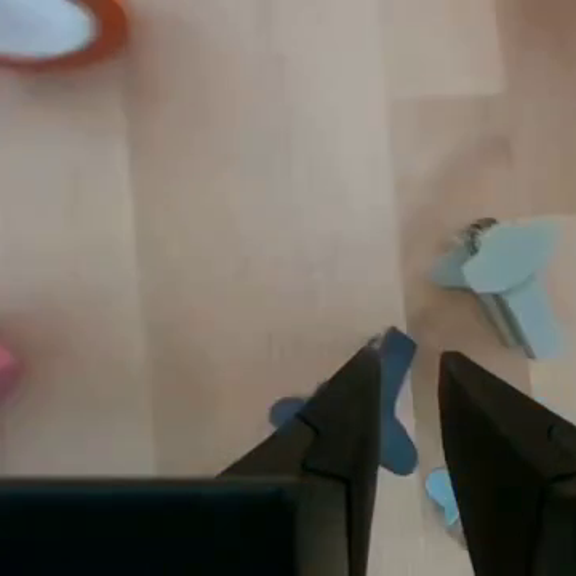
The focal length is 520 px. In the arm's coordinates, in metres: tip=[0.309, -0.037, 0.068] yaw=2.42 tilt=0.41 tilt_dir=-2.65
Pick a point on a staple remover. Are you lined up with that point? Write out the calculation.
Staple remover: at (397, 420)
Going straight down, the gripper lands at: (359, 343)
Offset right in the image ~ 0.014 m
Offset up in the image ~ -0.029 m
Image right, in the arm's axes = (cos(yaw), sin(yaw)) = (cos(2.42), sin(2.42)) = (-0.751, 0.661)
Image up, in the arm's axes = (-sin(yaw), cos(yaw)) = (-0.661, -0.751)
Move = offset right * image right + offset up * image up = 0.014 * (-0.751, 0.661) + (-0.029) * (-0.661, -0.751) = (0.009, 0.031) m
Goal = tip + move = (0.309, -0.037) + (0.009, 0.031) = (0.318, -0.006) m
Distance to move = sqrt(0.009**2 + 0.031**2) = 0.032 m
Lined up (within 0.02 m)? 0.032 >= 0.02, so no
